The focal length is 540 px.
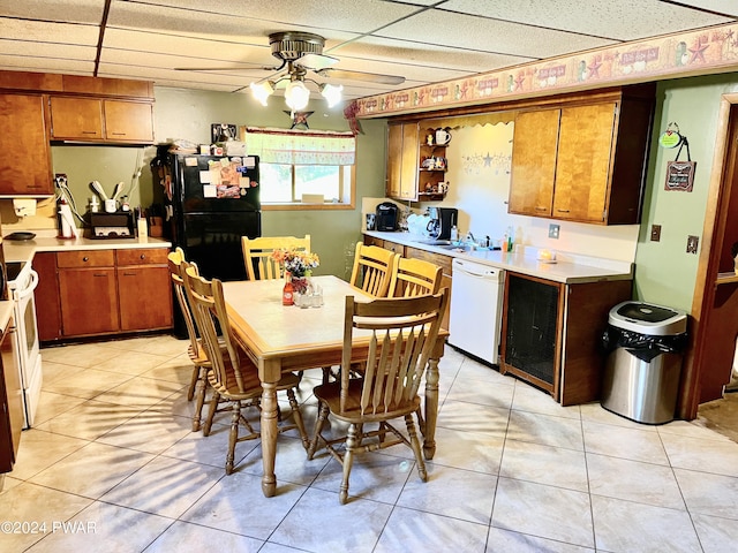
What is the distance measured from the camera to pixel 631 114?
3.38 metres

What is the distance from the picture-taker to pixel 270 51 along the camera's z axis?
3176 millimetres

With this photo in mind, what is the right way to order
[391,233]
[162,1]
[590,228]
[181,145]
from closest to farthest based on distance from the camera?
[162,1]
[590,228]
[181,145]
[391,233]

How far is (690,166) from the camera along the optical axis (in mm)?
3242

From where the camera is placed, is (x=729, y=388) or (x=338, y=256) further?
(x=338, y=256)

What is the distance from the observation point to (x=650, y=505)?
2.52m

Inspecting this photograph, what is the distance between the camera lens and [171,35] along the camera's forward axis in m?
2.79

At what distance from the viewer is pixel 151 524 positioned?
2.29 meters

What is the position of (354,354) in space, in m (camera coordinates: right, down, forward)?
(-0.07, 0.36, 2.51)

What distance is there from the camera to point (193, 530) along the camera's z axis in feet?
7.43

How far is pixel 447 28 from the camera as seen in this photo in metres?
2.56

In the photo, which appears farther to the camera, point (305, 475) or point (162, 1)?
point (305, 475)

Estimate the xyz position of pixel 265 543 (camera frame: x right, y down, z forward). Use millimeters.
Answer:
(-421, 1088, 2199)

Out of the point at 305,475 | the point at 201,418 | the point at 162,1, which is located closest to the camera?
the point at 162,1

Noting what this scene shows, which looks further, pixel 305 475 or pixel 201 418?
pixel 201 418

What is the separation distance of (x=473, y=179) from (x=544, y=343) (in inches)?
75.8

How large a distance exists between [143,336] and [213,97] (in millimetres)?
2303

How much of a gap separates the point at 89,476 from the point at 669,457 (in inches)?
119

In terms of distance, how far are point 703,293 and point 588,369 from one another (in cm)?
84

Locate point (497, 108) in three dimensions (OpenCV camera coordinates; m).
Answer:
(1.02, -1.33, 4.28)

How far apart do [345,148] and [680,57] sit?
139 inches

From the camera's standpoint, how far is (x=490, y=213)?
4.87 metres

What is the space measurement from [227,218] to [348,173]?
164 cm
